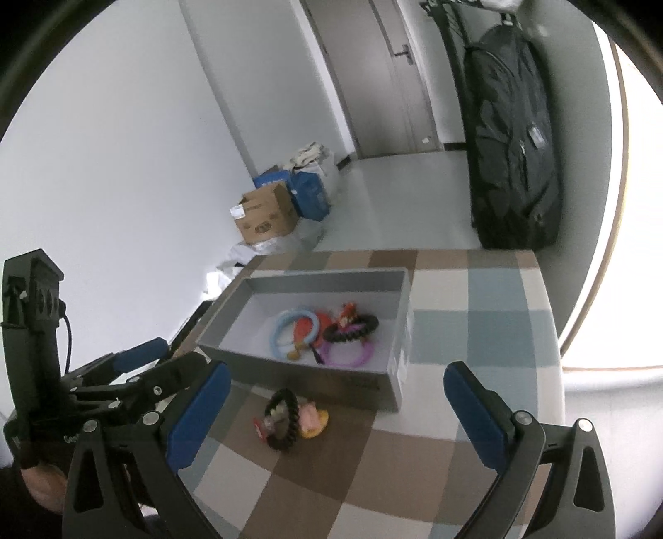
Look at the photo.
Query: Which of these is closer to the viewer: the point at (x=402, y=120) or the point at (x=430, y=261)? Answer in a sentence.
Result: It looks like the point at (x=430, y=261) is nearer.
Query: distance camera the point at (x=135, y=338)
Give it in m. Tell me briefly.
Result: Depth: 0.793 m.
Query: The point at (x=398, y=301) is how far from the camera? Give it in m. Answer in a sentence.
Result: It's about 0.225 m away.
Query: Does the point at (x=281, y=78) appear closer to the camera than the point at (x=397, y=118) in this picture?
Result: Yes
